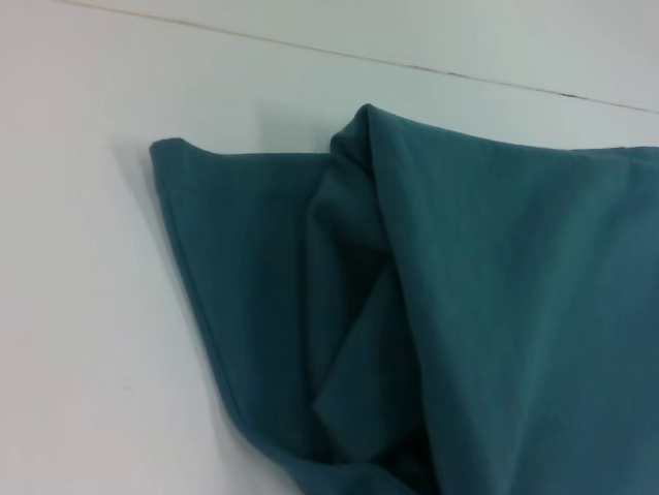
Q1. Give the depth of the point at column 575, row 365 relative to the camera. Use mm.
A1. Approximately 281 millimeters

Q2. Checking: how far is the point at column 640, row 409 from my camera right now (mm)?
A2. Approximately 285 millimeters

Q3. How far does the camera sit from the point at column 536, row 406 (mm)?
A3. Approximately 257 millimeters

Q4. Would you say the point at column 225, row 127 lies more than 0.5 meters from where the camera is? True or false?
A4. False

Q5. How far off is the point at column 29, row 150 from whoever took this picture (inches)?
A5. Approximately 9.0 inches

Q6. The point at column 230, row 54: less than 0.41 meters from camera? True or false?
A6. True

